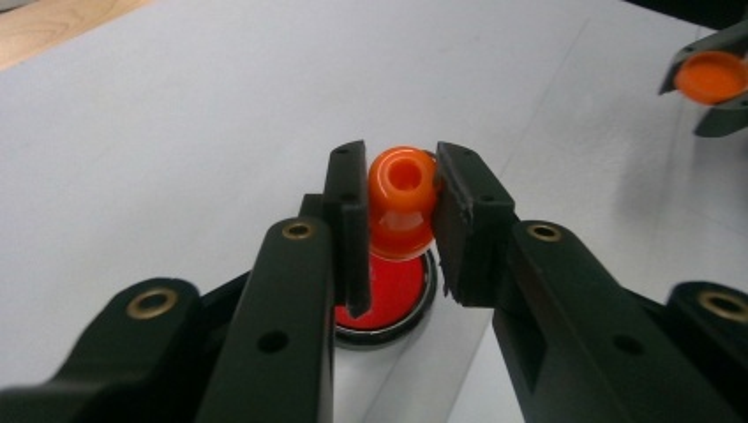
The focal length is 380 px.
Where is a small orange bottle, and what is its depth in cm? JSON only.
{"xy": [401, 198], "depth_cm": 10.1}
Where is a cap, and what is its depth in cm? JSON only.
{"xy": [713, 78], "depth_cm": 17.5}
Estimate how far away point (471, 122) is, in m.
0.257
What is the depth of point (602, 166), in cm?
24.6
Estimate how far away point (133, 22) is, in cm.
27.9
